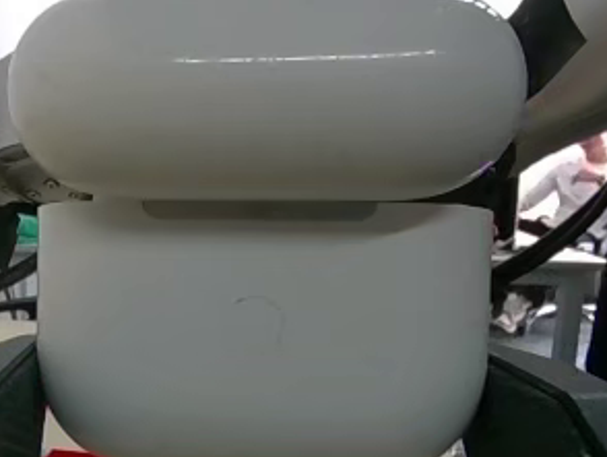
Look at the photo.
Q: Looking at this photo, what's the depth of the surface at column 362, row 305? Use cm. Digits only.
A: 8.5
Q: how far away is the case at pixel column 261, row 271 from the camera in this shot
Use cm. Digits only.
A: 8.5
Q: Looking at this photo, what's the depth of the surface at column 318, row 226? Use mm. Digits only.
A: 85
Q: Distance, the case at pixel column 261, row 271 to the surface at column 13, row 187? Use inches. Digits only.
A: 9.7
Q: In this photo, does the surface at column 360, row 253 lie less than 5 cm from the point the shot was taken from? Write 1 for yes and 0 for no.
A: 0
